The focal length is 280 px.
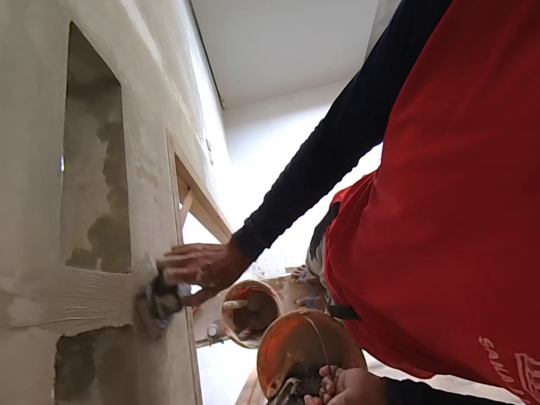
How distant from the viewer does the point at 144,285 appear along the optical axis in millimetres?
419

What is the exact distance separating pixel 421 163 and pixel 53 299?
36.4 cm

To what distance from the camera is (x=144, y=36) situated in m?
0.752

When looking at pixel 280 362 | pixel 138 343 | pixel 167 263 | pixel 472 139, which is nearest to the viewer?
pixel 472 139

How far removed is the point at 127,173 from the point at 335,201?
386 millimetres

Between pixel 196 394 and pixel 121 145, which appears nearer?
pixel 121 145

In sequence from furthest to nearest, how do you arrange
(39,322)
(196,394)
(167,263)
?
(196,394) > (167,263) > (39,322)

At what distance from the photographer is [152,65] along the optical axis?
0.766 m

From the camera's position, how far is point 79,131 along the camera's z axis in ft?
1.608

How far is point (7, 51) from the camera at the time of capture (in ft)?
0.913

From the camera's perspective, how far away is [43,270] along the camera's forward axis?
10.09 inches

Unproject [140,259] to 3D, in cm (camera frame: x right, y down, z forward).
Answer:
(-20.6, 9.0, 44.2)

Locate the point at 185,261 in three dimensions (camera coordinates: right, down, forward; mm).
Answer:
(-134, 94, 443)

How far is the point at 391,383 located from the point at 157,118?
708mm

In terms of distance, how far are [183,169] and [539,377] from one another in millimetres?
844

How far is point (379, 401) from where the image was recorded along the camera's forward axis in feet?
1.227

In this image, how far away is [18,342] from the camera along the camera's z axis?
0.718ft

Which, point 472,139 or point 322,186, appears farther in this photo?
point 322,186

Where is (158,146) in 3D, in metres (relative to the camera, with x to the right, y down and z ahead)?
(-0.260, -0.131, 0.650)

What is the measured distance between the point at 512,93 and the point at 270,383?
0.705 metres

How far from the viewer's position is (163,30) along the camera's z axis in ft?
3.631

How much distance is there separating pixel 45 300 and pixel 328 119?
387 mm
